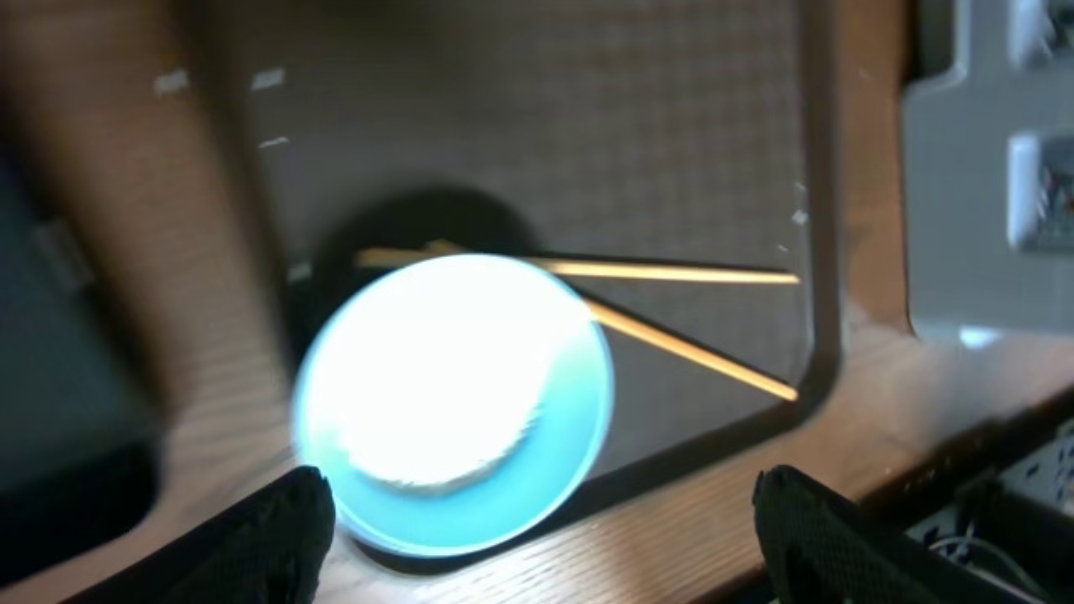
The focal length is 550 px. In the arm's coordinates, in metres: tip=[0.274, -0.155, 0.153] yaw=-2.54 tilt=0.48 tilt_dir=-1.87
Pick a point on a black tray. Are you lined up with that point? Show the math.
Black tray: pixel (591, 128)
Where the gripper would land: (404, 327)
Gap right in the picture ≈ 0.092 m
Gap up in the picture ≈ 0.090 m
Picture right, in the arm's axes = (cos(yaw), sin(yaw)) = (cos(-2.54), sin(-2.54)) = (-0.824, -0.566)
Picture up, in the arm's axes = (-sin(yaw), cos(yaw)) = (0.566, -0.824)
Move = gap right × picture right + gap up × picture up = 0.092 × (-0.824, -0.566) + 0.090 × (0.566, -0.824) = (-0.025, -0.126) m
New position = tip + move = (0.274, -0.155) + (-0.025, -0.126) = (0.249, -0.281) m
Length of the move = √((-0.025)² + (-0.126)²) = 0.128 m
Lined up (within 0.02 m)? 0.128 ≥ 0.02, so no
